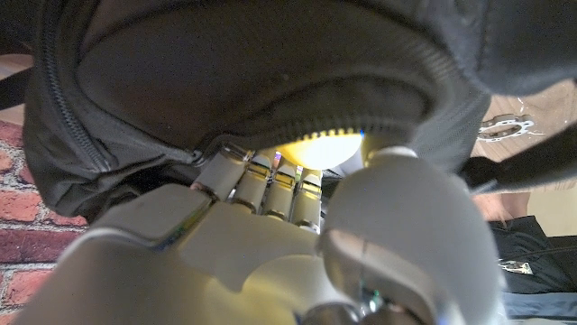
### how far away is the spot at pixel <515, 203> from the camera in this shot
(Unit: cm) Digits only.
81.6

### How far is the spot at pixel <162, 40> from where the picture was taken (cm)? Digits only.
6.6

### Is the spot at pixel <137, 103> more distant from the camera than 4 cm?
yep

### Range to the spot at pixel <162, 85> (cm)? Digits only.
7.6

